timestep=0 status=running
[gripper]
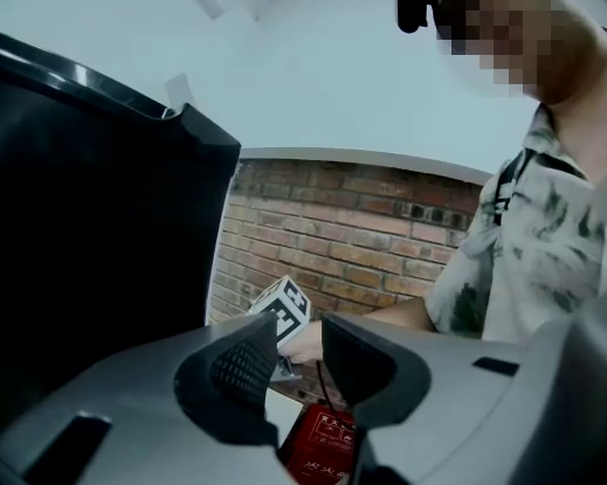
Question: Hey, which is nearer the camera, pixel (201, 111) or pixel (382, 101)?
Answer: Pixel (382, 101), by the look of it.

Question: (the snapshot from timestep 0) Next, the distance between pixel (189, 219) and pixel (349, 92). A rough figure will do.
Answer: Just about 54 cm.

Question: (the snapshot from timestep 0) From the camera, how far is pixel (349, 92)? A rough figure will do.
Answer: It's roughly 39 cm from the lens.

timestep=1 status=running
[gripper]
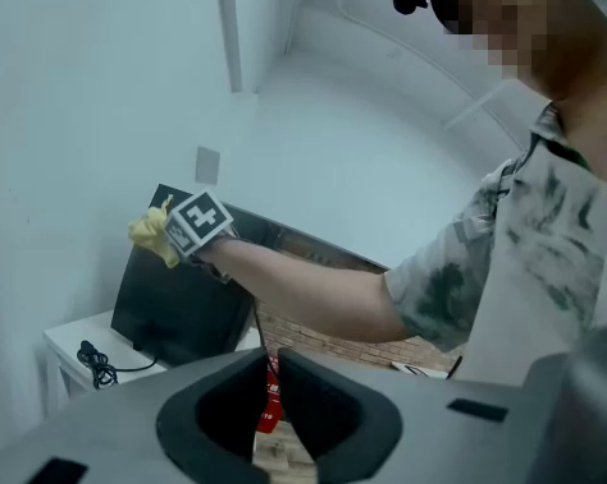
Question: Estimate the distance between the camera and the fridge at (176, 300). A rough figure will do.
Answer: I'd estimate 41 cm.

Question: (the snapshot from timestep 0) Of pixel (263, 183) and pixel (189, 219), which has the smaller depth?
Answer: Pixel (189, 219) is the nearer one.

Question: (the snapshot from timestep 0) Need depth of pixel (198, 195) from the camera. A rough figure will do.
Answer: Roughly 11 cm from the viewpoint.

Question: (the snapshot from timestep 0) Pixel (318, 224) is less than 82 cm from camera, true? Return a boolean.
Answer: True

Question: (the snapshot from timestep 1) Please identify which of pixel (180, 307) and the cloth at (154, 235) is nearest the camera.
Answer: Pretty sure it's the cloth at (154, 235).

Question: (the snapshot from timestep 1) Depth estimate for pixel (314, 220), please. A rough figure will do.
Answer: It's 126 cm away.

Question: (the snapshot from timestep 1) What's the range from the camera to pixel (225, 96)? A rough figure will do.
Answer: Pixel (225, 96) sits about 104 cm away.

